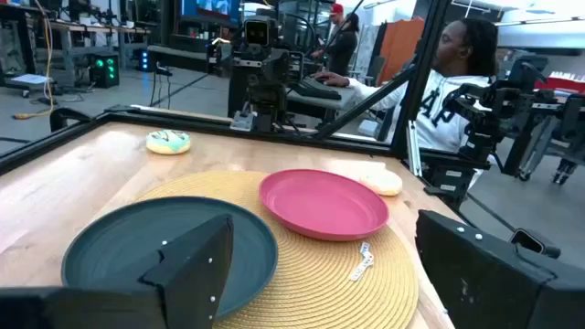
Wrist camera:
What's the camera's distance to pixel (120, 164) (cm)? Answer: 50.9cm.
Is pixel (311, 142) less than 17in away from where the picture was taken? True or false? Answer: False
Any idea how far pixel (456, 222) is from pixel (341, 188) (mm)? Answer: roughly 436mm
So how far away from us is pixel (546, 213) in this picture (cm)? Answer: Pixel (546, 213) sits about 247.2cm away.
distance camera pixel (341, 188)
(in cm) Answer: That's 52.7cm.
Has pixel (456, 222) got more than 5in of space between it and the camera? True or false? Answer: False
